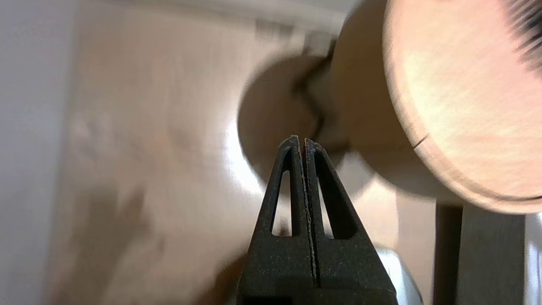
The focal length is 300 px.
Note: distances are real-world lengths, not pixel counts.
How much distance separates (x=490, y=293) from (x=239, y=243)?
703 millimetres

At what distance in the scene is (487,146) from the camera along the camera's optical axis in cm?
37.0

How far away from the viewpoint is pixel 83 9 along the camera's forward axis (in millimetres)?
810

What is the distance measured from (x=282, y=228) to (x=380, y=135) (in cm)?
54.4

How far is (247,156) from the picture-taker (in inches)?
35.27

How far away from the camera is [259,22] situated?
918 millimetres

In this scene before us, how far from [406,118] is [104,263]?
33.56 inches

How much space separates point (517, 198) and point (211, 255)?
2.426 feet

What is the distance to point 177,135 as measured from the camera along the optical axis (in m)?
0.86

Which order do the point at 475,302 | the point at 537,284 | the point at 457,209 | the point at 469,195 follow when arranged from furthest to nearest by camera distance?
the point at 457,209
the point at 475,302
the point at 537,284
the point at 469,195

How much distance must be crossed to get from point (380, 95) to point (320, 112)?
588mm

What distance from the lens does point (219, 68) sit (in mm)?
886

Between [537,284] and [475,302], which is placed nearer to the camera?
[537,284]

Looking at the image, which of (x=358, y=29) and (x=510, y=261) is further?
(x=510, y=261)

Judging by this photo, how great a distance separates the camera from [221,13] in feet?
2.83

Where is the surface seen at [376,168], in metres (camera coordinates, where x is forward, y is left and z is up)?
(0.437, -0.158, -0.024)

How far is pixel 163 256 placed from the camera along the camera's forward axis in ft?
2.76

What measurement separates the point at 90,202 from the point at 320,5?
87.2cm

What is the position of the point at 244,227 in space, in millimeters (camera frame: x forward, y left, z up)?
(879, 77, -223)

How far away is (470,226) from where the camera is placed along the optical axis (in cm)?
86.5

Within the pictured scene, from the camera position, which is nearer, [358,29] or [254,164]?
[358,29]

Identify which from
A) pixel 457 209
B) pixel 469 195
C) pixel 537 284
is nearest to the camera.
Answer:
pixel 469 195

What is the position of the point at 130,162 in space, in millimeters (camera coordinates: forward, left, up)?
(808, 383, -27)
